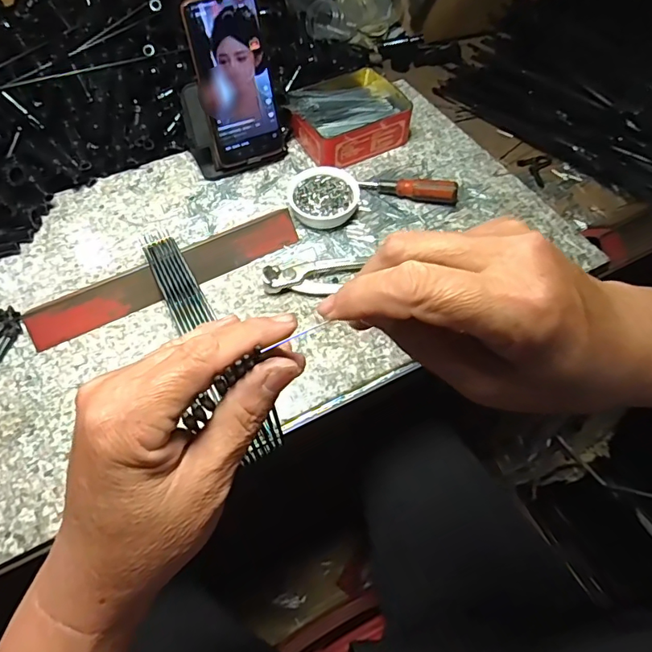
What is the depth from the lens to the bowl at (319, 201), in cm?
51.2
